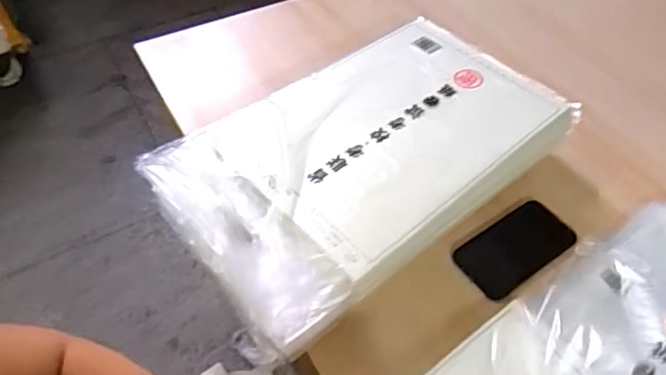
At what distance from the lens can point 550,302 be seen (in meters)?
0.597

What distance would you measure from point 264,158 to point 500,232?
1.063 feet

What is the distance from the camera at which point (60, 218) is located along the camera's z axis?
1.811m

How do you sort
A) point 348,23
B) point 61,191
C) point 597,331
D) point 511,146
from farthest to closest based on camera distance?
point 61,191 > point 348,23 > point 511,146 > point 597,331

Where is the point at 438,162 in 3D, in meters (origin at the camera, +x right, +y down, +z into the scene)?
(0.121, -0.029, 0.626)

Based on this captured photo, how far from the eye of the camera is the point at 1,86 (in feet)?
7.026

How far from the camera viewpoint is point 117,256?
169.9cm

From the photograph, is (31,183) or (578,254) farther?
(31,183)

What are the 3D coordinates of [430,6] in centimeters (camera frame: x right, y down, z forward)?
(18.2, -33.7, 101.4)

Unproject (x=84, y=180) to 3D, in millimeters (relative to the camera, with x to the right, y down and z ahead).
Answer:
(-849, -25, 1917)

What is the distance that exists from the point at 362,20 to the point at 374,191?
51.0 cm

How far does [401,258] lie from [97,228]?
1.434m

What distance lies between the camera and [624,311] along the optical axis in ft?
1.860

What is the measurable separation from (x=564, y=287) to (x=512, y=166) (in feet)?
0.489

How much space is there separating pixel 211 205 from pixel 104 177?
4.925 ft

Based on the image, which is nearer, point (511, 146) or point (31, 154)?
point (511, 146)

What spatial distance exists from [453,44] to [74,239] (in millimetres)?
1419

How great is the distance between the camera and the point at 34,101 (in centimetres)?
214.7

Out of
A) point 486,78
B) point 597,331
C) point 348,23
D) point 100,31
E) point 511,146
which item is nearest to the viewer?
point 597,331

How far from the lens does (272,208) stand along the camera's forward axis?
594 millimetres

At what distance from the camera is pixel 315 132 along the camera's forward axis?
2.167ft

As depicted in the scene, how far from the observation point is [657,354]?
1.694ft

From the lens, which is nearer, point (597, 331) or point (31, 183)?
point (597, 331)
